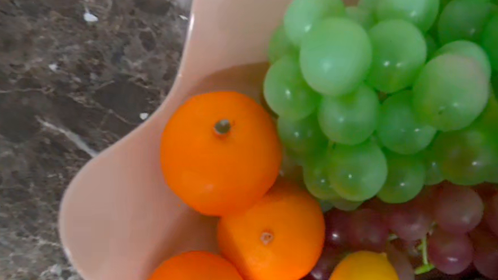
[request] Could you tell me the width of the green grape at pixel (462, 65)?
(A) 1.8 centimetres
(B) 16.4 centimetres
(C) 3.7 centimetres
(D) 7.8 centimetres
[reply] (A) 1.8 centimetres
[request] How far does the camera sit from the green grape at pixel (462, 65)?
(A) 9.4 centimetres
(B) 30.4 centimetres
(C) 5.2 centimetres
(D) 16.9 centimetres
[reply] (A) 9.4 centimetres
[request] What is the true 3D distance from the pink fruit bowl at pixel (128, 217) to the green grape at pixel (462, 65)?
(A) 114.4 centimetres
(B) 25.2 centimetres
(C) 11.8 centimetres
(D) 53.7 centimetres
[reply] (C) 11.8 centimetres
[request] In this picture, how far from the camera is the pink fruit bowl at pixel (128, 217)?
(A) 5.7 centimetres
(B) 3.6 centimetres
(C) 9.0 centimetres
(D) 14.1 centimetres
[reply] (D) 14.1 centimetres
